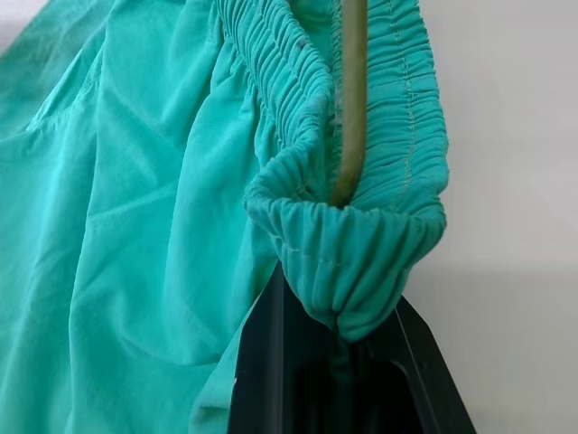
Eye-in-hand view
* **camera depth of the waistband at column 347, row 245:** 0.057 m
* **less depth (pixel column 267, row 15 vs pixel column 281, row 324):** Pixel column 281, row 324
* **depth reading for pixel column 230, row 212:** 0.116 m
